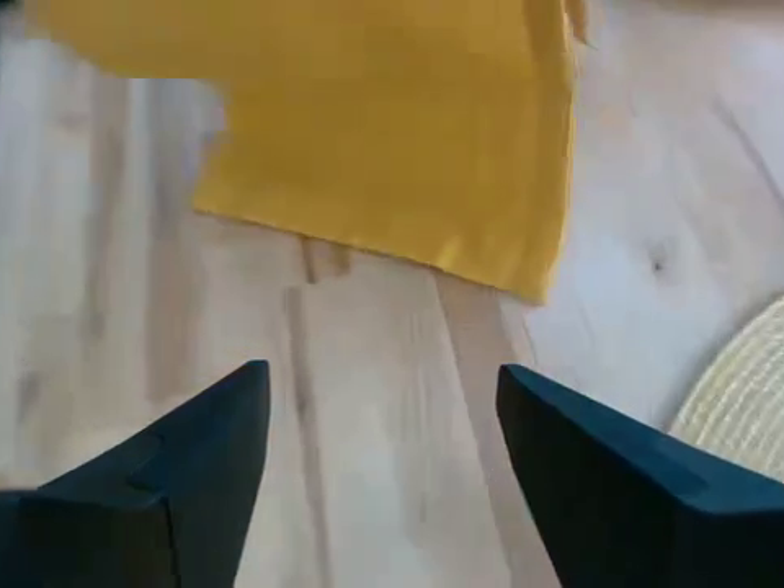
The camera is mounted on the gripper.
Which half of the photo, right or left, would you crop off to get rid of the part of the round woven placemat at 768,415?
right
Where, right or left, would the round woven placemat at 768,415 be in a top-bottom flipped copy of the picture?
right
